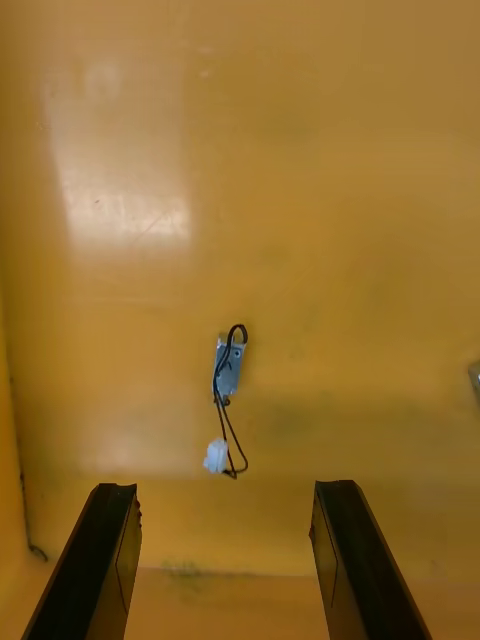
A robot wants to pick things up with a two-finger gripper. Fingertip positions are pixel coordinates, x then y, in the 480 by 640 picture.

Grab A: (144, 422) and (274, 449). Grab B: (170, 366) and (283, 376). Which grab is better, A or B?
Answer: B

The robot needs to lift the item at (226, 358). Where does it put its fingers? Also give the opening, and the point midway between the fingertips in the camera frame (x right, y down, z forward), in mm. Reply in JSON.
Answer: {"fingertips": [[187, 364], [266, 377]], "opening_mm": 33, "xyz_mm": [-1, 25, 160]}

